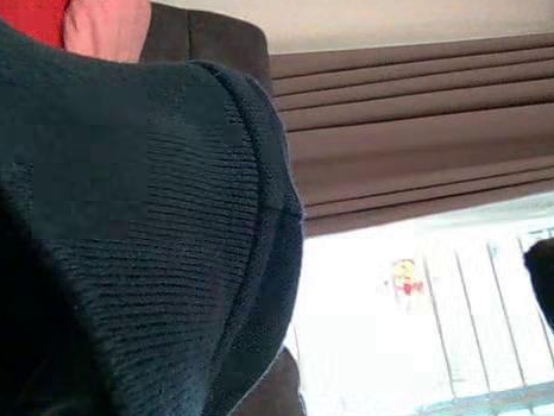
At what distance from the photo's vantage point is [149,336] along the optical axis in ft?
0.209

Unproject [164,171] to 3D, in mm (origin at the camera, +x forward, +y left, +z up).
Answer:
(83, 19, 6)

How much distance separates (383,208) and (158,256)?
1.278 metres

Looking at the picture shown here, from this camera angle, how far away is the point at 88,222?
0.219 feet

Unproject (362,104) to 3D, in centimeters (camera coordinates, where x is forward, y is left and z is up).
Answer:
(133.8, -23.6, 28.8)

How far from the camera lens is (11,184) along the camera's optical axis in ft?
0.209

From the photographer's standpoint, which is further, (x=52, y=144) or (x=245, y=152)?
(x=245, y=152)

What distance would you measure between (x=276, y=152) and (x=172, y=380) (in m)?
0.062

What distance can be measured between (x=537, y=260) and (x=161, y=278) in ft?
0.260

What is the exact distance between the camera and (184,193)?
8.5cm

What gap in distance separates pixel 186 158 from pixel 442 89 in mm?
1420

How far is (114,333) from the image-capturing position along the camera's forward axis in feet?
0.200

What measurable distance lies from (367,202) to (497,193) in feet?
1.200

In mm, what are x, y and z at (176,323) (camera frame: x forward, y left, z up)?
(68, 14, -16)

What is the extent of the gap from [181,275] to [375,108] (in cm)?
132.8

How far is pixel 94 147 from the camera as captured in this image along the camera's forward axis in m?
0.075

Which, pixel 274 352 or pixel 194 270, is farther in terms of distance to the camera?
pixel 274 352

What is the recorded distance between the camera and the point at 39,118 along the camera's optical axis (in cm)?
7.3

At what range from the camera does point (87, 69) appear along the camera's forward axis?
0.295 ft

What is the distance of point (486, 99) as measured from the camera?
137.7 centimetres

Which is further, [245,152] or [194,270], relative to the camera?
[245,152]
